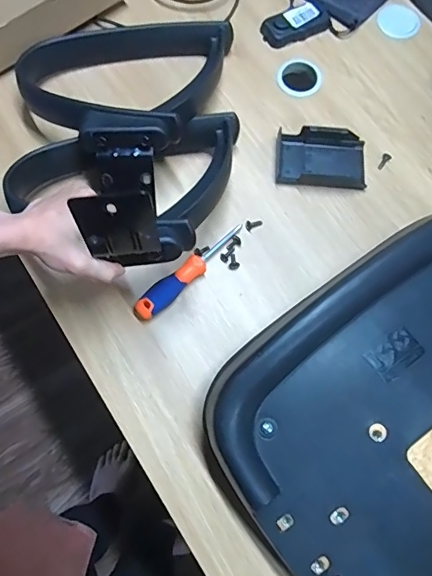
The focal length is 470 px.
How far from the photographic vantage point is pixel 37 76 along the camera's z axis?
0.682 m

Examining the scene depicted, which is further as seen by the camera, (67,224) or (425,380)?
(425,380)

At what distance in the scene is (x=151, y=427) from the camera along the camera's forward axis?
1.902ft

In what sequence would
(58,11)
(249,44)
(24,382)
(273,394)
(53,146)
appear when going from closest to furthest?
(273,394) → (53,146) → (58,11) → (249,44) → (24,382)

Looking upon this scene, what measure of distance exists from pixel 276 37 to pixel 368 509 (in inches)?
26.64

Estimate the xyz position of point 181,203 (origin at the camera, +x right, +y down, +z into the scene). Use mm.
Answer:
(-42, -100, 552)

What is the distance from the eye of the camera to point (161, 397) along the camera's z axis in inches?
23.19

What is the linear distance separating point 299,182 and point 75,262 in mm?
352

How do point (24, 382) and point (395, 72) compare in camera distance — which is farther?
point (24, 382)

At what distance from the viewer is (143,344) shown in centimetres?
60.6

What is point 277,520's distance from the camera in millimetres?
507

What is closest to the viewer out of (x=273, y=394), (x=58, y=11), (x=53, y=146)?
(x=273, y=394)

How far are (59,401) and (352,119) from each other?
1066 millimetres

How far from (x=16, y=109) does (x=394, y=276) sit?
579 millimetres

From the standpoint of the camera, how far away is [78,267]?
1.547 feet

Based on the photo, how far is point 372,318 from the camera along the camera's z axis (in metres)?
0.536

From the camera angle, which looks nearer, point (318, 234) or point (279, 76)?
point (318, 234)

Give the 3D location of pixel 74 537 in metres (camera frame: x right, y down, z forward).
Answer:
(-0.176, 0.308, 0.576)

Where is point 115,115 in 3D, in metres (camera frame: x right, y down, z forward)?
(-0.127, -0.217, 0.573)

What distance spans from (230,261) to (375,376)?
0.233m

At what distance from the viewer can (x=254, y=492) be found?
0.495 metres

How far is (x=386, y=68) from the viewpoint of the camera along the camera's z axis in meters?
0.756

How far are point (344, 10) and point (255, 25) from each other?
149 millimetres
